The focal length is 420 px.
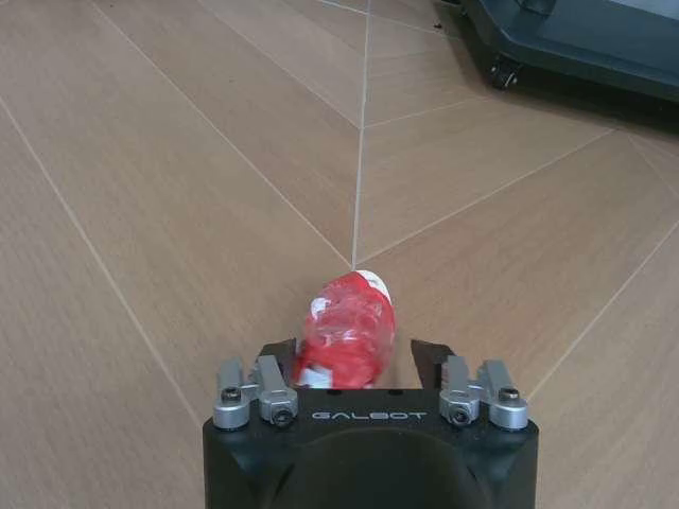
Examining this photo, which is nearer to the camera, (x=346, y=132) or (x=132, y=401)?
(x=132, y=401)

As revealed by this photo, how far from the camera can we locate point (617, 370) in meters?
0.288

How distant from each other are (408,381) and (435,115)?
1.163 feet

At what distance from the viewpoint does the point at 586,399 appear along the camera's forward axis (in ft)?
0.873

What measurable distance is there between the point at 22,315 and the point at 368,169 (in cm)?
28.1

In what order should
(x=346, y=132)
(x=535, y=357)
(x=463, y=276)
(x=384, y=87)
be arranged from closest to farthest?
(x=535, y=357) → (x=463, y=276) → (x=346, y=132) → (x=384, y=87)

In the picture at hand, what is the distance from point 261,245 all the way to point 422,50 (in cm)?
49.2

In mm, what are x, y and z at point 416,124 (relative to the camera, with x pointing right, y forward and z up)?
(90, 463, 149)

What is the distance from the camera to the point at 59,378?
20.6 centimetres

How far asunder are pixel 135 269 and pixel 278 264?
9.0 cm

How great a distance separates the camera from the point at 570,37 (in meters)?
0.575

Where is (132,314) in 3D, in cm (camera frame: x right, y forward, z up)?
(-11.7, 23.7, -3.2)

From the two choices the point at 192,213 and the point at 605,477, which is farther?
the point at 192,213

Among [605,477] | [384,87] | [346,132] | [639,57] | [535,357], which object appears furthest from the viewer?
[639,57]

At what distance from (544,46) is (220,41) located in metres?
0.407

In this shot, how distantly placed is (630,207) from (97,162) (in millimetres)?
514

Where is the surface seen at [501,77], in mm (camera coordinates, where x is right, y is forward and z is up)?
(229, 573, 251)

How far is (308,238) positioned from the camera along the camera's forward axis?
12.15 inches

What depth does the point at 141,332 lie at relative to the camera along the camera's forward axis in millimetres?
231

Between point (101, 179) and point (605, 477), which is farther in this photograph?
point (101, 179)

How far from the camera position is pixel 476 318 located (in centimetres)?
29.1

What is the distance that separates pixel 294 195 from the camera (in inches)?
13.26

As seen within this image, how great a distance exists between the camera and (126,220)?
0.923ft
